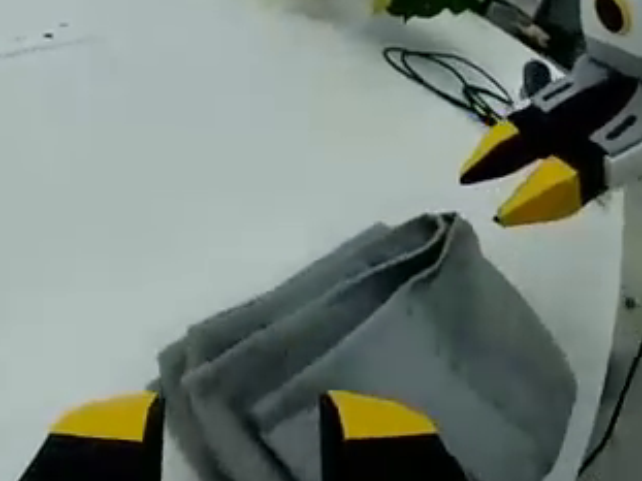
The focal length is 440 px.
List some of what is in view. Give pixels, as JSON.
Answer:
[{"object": "grey folded cloth towel", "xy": [389, 347]}]

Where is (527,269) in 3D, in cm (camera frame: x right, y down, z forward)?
(19.4, 3.0, 37.7)

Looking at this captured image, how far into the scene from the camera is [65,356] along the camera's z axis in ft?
0.574

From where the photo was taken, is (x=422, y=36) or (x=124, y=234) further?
(x=422, y=36)

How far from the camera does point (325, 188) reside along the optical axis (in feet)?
1.111

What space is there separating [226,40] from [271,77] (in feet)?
0.305

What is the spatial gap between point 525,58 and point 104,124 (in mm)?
1364

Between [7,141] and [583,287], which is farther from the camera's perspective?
[583,287]

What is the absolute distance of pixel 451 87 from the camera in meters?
0.645

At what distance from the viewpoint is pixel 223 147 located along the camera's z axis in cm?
32.6

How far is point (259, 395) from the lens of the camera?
0.176 m

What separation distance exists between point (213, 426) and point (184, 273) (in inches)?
3.84

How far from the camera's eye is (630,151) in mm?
191

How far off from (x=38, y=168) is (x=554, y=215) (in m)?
0.313

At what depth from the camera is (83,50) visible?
34.9 cm

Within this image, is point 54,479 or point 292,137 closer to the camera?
point 54,479

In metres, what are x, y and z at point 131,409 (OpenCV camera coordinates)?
(-0.043, 0.041, 0.091)

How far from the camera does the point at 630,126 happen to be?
197 mm
